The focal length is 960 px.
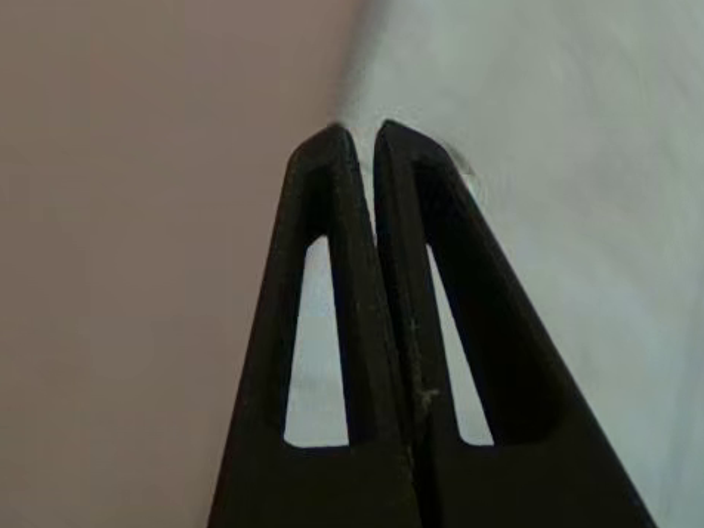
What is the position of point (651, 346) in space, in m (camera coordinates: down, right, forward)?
(0.058, 0.216, 0.725)

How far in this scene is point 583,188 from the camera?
2.460 ft

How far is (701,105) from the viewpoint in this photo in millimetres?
752

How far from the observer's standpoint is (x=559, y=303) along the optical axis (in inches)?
29.04

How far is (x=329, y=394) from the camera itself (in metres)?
0.750

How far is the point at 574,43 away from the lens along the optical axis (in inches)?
30.30

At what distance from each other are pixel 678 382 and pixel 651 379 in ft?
0.060

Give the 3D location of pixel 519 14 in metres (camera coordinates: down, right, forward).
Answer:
(-0.203, 0.134, 0.777)

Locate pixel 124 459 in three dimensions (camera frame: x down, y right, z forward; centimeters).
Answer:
(13.2, -15.5, 65.7)

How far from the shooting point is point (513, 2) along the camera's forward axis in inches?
30.70

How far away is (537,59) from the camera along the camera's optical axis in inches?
30.34

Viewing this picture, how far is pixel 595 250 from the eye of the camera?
74.2 centimetres

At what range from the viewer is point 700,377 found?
2.356 ft
